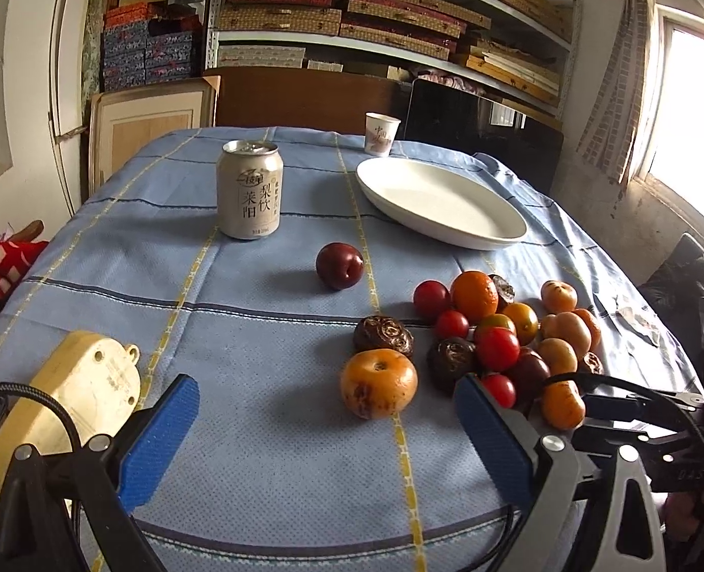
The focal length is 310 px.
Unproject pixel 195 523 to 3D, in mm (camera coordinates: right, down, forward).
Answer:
(-73, 116, 104)

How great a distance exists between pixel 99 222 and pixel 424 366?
37.2 centimetres

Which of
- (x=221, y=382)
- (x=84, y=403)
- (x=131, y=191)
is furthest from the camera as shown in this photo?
(x=131, y=191)

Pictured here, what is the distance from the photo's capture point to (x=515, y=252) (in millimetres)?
400

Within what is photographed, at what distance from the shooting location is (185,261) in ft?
0.838

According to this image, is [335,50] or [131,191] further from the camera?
[335,50]

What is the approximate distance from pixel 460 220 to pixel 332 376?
0.320m

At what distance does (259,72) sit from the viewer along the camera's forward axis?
3.616ft

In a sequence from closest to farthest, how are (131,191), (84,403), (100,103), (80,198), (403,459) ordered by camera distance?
(84,403)
(403,459)
(131,191)
(100,103)
(80,198)

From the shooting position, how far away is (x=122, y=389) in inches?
5.25

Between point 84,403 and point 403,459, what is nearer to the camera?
point 84,403

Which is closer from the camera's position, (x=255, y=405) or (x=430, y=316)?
(x=255, y=405)

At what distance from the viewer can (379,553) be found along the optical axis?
108mm

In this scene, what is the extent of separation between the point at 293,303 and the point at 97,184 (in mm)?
1504

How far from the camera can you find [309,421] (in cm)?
16.8

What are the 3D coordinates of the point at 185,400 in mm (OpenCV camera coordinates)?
(-58, 40, 93)

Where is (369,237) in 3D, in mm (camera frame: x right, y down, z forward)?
(19, -53, 341)

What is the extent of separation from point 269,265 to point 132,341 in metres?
0.138

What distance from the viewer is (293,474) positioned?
0.459 ft

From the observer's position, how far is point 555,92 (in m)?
1.260

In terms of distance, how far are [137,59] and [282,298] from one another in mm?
1612

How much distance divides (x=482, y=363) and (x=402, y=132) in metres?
1.381

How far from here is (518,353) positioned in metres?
0.189
